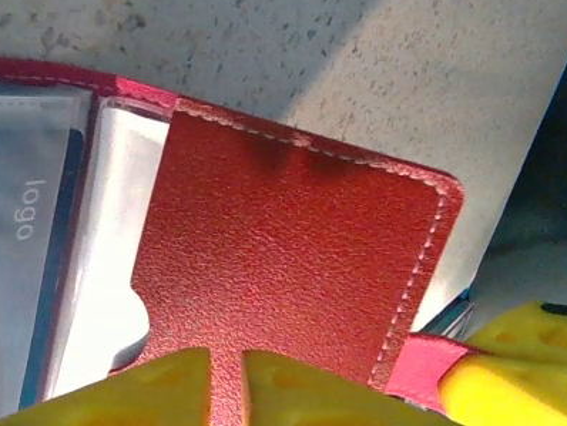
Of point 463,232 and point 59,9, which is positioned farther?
point 463,232

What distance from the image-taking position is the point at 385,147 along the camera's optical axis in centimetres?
25.9

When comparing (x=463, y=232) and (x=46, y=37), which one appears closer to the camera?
(x=46, y=37)

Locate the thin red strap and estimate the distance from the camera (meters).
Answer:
[420,368], 0.147 meters

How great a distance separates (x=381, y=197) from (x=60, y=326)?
7.3cm

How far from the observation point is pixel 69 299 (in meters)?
0.11

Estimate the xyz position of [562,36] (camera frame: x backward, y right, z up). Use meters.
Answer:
(-0.494, 0.238, 0.152)

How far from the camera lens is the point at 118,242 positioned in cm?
11.3

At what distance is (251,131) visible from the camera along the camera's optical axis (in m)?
0.10

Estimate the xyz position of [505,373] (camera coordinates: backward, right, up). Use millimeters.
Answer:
(-141, 52, -38)

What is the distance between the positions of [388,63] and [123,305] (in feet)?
0.50

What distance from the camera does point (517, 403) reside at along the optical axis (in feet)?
0.46

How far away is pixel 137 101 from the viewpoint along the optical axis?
103 millimetres

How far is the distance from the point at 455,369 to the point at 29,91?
0.12 meters

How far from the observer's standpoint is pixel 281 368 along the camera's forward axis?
82 mm

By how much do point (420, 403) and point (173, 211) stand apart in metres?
0.09

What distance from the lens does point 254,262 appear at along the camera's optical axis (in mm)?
102

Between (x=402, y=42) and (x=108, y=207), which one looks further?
(x=402, y=42)
